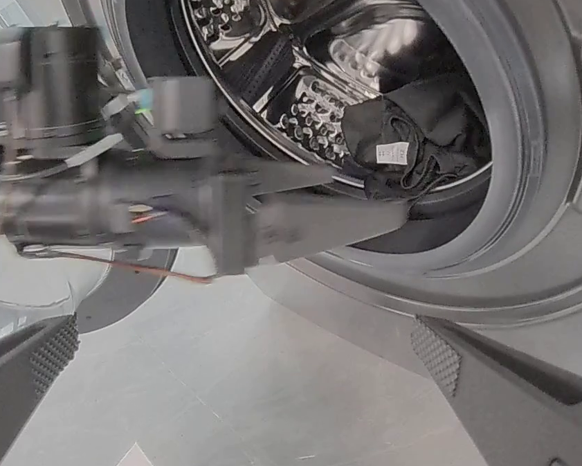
Which is further off, the point at (117, 345) or the point at (535, 20)?
Answer:
the point at (117, 345)
Depth check: is the point at (550, 167) in front of the point at (239, 360) from the camera's point of view? (Y/N)
Answer:
Y
camera to the point at (315, 361) distance pls
I need it in mm.
Answer:
613 millimetres
Please report the distance between the lens and the point at (143, 187). I need it in mm.
Answer:
163 millimetres
What's the depth of the point at (29, 149) in this frame (mm)?
Answer:
144 millimetres
